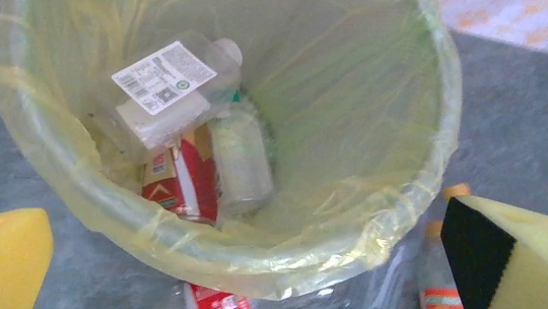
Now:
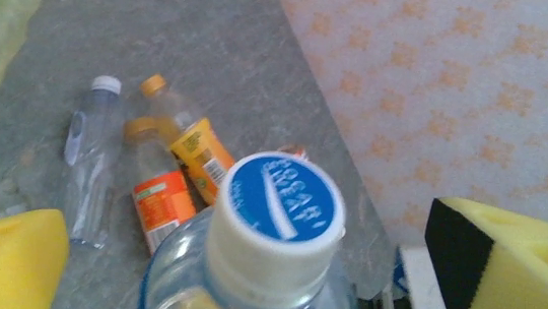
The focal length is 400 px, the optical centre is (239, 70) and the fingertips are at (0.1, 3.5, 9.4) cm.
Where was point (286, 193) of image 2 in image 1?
out of view
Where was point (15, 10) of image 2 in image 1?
[447, 148]
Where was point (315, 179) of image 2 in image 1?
out of view
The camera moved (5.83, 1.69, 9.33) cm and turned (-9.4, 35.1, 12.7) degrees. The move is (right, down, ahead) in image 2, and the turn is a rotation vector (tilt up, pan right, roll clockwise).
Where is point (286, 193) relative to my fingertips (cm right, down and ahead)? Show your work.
Match in image 1: out of view, so can't triangulate
Depth by eye ≈ 9.1 cm
Right of the camera = (x - centre x) * depth / focal length = (286 - 239) * 9.1 / 400 = 1.1 cm
Down from the camera = (y - centre y) * depth / focal length = (193 - 70) * 9.1 / 400 = 2.8 cm
Offset = (right, down, depth) - fingertips = (1.1, 2.8, 9.1) - (0.1, 3.5, 9.4) = (1.0, -0.7, -0.3) cm
Between the fingers? yes
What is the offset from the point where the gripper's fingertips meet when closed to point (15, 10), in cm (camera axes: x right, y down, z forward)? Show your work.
Match in image 1: (447, 148)
Lens distortion: small
Corrected for the turn = (447, 148) rotated by (9.4, -35.1, -12.7) degrees = (189, 59)
Parallax in x = 189 - 15 = 174 px
Pixels from centre = 189 - 239 = -50 px
Depth = (focal length * move right - pixels from centre * move ahead) / parallax = (400 * 5.83 - (-50) * 9.33) / 174 = (2332 - (-466.5)) / 174 = 2798.5 / 174 = 16.1 cm
Right of the camera = (x - centre x) * depth / focal length = (15 - 239) * 16.1 / 400 = -9.0 cm
Down from the camera = (y - centre y) * depth / focal length = (10 - 70) * 16.1 / 400 = -2.4 cm
Offset = (right, down, depth) - fingertips = (-9.0, -2.4, 16.1) - (0.1, 3.5, 9.4) = (-9.1, -5.9, 6.7) cm
Between the fingers? no
